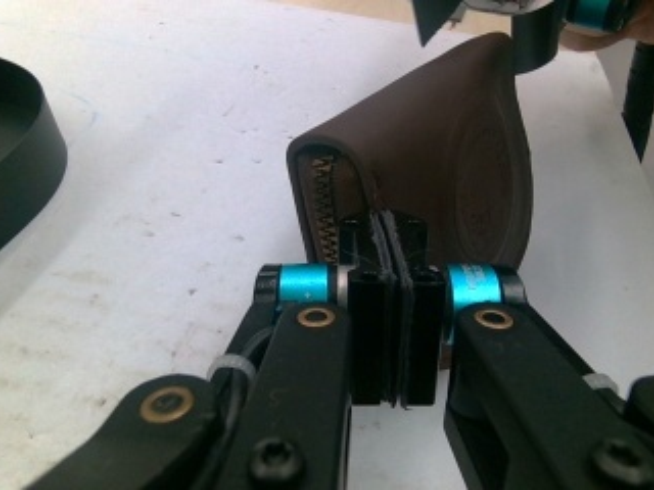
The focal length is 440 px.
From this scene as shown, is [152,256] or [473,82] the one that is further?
[152,256]

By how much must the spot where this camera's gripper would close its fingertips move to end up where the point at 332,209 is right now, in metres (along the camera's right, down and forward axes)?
(-0.012, -0.015, -0.005)

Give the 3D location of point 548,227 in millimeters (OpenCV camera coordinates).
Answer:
(105, -8, 207)

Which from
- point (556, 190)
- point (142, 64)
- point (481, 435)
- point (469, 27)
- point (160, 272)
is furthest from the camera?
point (469, 27)

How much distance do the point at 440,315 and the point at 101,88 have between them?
268 millimetres

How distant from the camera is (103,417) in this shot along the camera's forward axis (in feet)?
0.448

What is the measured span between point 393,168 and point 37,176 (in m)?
0.164

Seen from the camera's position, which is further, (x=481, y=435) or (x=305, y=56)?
(x=305, y=56)

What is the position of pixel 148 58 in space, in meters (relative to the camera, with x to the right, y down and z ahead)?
(-0.121, -0.127, 0.301)

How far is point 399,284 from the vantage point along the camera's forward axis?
8.4 centimetres

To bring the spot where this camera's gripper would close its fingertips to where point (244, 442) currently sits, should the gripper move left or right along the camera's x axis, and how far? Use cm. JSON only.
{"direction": "left", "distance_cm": 2.3}

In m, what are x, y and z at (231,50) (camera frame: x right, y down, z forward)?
(-0.068, -0.139, 0.316)

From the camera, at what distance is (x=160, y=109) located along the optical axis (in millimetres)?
258

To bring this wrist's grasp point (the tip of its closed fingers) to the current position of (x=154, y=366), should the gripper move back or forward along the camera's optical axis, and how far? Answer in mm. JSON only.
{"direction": "forward", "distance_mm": 36}

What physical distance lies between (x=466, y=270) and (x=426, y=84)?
6.4 cm

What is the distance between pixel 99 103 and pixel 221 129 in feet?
0.256

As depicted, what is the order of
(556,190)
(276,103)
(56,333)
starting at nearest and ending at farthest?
1. (56,333)
2. (556,190)
3. (276,103)

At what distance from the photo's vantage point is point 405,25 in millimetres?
366

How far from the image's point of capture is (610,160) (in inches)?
9.83

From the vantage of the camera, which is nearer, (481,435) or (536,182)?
(481,435)

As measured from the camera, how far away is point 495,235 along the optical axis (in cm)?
15.1

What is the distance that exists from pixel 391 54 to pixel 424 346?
0.292m

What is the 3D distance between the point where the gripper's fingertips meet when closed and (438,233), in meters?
0.024

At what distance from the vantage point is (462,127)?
0.126 metres

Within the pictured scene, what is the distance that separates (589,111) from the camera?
0.287m

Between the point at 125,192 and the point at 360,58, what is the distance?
0.196 m

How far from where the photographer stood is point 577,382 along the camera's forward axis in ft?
0.191
